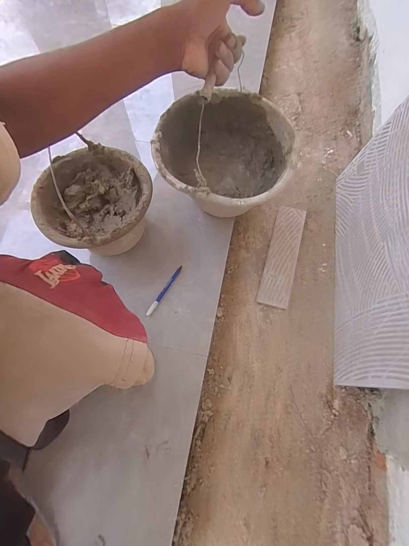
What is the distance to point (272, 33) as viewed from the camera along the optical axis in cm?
111.9

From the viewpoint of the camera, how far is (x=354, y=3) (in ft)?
3.843

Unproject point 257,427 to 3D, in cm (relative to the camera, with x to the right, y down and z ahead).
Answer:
(11.7, 33.8, 59.4)

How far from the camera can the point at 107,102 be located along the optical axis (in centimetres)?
33.8

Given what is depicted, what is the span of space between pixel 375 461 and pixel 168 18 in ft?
2.687

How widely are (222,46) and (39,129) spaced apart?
0.249m

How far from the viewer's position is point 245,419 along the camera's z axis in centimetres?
60.0

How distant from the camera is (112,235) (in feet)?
1.781

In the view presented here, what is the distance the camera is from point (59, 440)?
1.794ft

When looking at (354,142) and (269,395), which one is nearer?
(269,395)

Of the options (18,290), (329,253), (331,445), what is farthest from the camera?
(329,253)

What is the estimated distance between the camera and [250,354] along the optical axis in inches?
25.75

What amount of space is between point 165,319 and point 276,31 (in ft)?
4.214

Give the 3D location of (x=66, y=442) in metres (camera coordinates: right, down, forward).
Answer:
(-0.279, 0.342, 0.546)

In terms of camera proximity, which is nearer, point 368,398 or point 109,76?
point 109,76

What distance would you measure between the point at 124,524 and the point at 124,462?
0.314 feet

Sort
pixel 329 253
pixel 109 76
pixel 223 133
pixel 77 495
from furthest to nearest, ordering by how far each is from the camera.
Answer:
1. pixel 329 253
2. pixel 223 133
3. pixel 77 495
4. pixel 109 76

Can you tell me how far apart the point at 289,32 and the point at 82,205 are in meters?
1.176

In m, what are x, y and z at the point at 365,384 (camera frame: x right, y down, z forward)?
(0.307, 0.213, 0.516)

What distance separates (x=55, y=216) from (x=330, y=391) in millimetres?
745

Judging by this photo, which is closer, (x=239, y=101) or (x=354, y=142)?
(x=239, y=101)

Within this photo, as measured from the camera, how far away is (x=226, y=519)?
0.533 m

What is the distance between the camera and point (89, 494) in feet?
1.675
